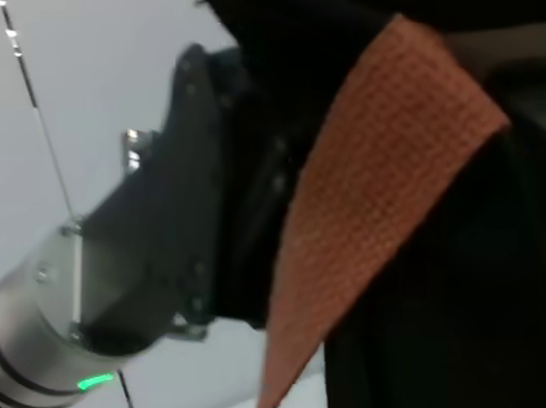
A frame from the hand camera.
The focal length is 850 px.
Looking at this photo, what's the depth of pixel (x=44, y=216) (meters)? Number only.
=> 0.759
Depth of pixel (x=113, y=139) from the viewer (meters)? Number only.
=> 0.780
Find the depth of pixel (x=14, y=47). [meters] Number only.
=> 0.749
Depth reading at pixel (x=101, y=45) (meters)? Number only.
=> 0.775
How far does pixel (x=149, y=115) lie from the point of view of this shot (meters)? Number only.
=> 0.792
distance camera pixel (x=160, y=50)
[meters] Number only.
=> 0.794
